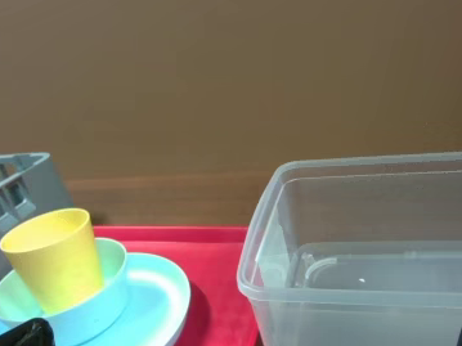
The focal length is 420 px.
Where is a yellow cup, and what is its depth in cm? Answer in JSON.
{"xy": [48, 246], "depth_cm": 33.2}
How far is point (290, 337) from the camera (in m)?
0.259
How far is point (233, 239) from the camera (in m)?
0.463
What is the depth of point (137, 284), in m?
0.406
